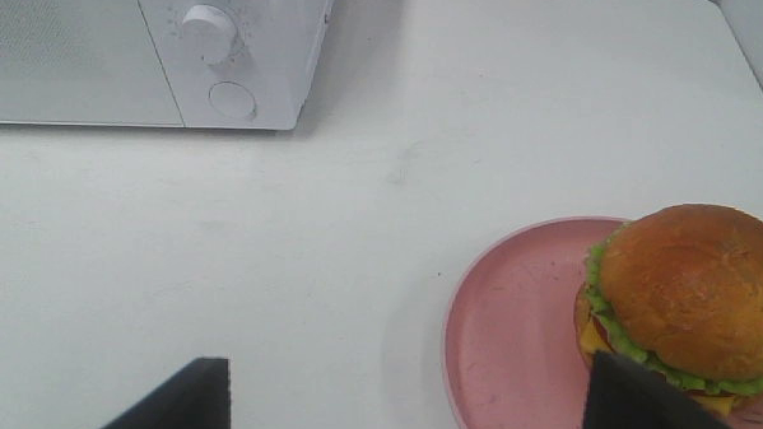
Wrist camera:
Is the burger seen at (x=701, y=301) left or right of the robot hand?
right

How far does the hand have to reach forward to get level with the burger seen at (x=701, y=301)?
6.9 inches

